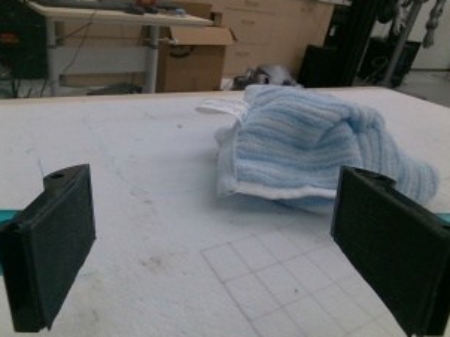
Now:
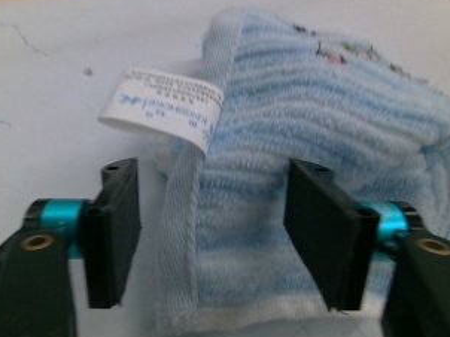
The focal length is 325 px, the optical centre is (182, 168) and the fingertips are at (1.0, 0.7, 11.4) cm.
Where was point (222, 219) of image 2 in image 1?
[248, 145]
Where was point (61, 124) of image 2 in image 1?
[166, 142]
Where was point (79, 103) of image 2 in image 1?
[175, 136]
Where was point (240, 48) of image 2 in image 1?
[258, 93]
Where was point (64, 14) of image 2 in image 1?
[165, 104]
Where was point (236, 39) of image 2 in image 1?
[257, 91]
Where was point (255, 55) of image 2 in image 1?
[265, 93]
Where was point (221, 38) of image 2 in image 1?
[250, 92]
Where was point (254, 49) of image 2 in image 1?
[264, 90]
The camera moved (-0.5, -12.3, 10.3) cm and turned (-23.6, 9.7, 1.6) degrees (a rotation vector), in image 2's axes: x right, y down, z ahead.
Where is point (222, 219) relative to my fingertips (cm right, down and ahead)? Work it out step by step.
Same point in image 1: (248, 145)
Lens distortion: small
With the camera's turn undone = (248, 145) rotated by (23.6, -9.7, -1.6) degrees = (193, -2)
Parallax in y = -2 - 219 = -221 px
Pixels from centre = -2 - 168 = -170 px
Depth = (focal length * move down - pixels from centre * move ahead) / parallax = (325 * (-12.3) - (-170) * 10.3) / (-221) = (-3997.5 - (-1751)) / (-221) = -2246.5 / (-221) = 10.2 cm
Right of the camera = (x - centre x) * depth / focal length = (222 - 182) * 10.2 / 325 = 1.3 cm
Down from the camera = (y - centre y) * depth / focal length = (219 - 168) * 10.2 / 325 = 1.6 cm
From the fingertips = (right, down, depth) - fingertips = (1.3, 1.6, 10.2) - (1.0, 0.7, 11.4) = (0.3, 0.9, -1.2) cm
Between the fingers? yes
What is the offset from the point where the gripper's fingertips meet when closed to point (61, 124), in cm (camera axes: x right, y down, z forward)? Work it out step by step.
Same point in image 1: (166, 142)
Lens distortion: small
With the camera's turn undone = (166, 142) rotated by (23.6, -9.7, -1.6) degrees = (100, -8)
Parallax in y = -8 - 124 = -132 px
Pixels from centre = -8 - 168 = -176 px
Depth = (focal length * move down - pixels from centre * move ahead) / parallax = (325 * (-12.3) - (-176) * 10.3) / (-132) = (-3997.5 - (-1812.8)) / (-132) = -2184.7 / (-132) = 16.6 cm
Right of the camera = (x - centre x) * depth / focal length = (61 - 182) * 16.6 / 325 = -6.2 cm
Down from the camera = (y - centre y) * depth / focal length = (124 - 168) * 16.6 / 325 = -2.2 cm
From the fingertips = (right, down, depth) - fingertips = (-6.2, -2.2, 16.6) - (1.0, 0.7, 11.4) = (-7.2, -2.9, 5.2) cm
Between the fingers? no
